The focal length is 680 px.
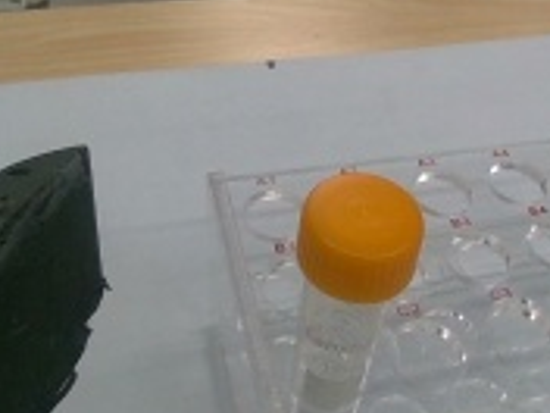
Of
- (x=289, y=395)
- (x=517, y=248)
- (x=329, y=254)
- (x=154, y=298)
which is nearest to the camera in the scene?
(x=329, y=254)

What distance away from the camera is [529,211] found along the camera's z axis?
0.187 metres

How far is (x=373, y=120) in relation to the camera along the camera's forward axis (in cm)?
32.0

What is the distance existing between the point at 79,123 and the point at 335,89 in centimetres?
12.3

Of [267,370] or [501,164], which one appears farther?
[501,164]

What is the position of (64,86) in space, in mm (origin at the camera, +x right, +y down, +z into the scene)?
(-100, -58, 326)

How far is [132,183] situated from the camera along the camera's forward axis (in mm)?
284

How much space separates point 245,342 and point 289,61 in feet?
0.731

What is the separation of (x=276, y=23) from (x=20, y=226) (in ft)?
1.168

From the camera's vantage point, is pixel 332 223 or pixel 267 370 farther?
pixel 267 370

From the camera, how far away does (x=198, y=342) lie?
0.234 meters

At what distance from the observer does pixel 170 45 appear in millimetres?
390

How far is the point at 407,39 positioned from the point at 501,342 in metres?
0.285

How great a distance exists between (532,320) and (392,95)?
0.192 m

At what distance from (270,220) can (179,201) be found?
4.17 inches

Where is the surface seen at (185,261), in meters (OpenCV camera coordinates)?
(-0.033, 0.020, 0.257)

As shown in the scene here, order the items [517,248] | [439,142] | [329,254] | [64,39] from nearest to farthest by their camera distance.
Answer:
[329,254] → [517,248] → [439,142] → [64,39]

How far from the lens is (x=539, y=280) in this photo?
17.0 cm

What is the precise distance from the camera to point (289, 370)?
147 millimetres

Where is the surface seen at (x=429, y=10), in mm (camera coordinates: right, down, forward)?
(101, -127, 432)

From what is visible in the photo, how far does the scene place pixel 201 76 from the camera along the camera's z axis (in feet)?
1.104

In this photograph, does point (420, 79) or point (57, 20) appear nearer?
point (420, 79)

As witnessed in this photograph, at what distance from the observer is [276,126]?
314mm
